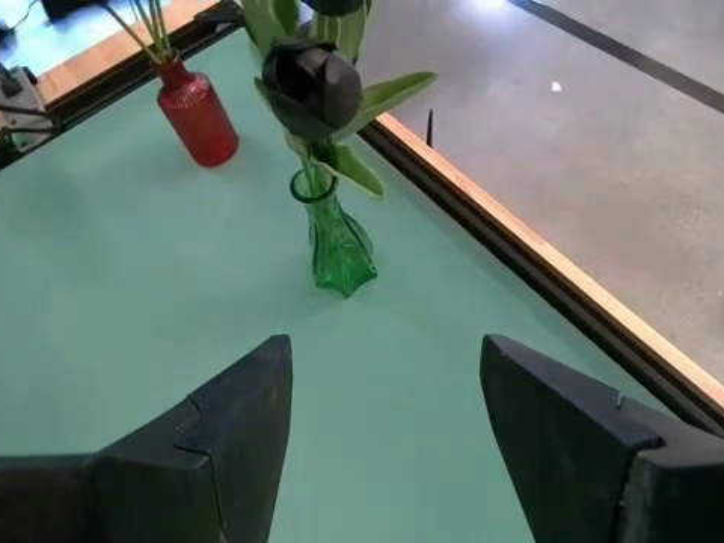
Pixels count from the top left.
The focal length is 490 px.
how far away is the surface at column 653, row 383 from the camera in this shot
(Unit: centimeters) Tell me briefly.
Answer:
36.9 cm from the camera.
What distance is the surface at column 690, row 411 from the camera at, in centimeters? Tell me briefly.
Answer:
Looks like 35.5 cm.
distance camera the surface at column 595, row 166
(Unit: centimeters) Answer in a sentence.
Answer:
That's 152.5 cm.
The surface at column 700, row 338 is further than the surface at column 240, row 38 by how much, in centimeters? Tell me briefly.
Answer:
55.6 cm behind.
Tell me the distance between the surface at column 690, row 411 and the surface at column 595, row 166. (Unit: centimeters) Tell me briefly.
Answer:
Roughly 133.7 cm.
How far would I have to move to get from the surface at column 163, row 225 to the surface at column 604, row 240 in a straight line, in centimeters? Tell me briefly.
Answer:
Looks like 125.3 cm.
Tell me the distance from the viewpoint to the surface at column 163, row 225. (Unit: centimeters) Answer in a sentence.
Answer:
It's roughly 52.8 cm from the lens.
